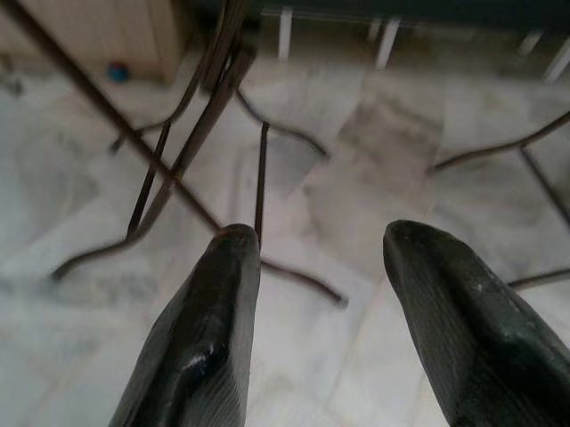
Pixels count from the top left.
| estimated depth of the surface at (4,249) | 84.1 centimetres |
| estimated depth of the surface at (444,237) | 8.0 centimetres |
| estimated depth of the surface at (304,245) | 89.3 centimetres |
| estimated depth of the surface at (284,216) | 94.2 centimetres |
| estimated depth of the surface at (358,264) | 87.0 centimetres |
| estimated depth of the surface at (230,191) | 98.6 centimetres |
